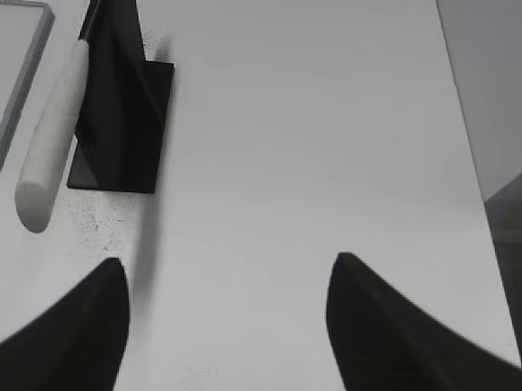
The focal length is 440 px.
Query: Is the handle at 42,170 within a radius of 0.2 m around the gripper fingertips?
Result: Yes.
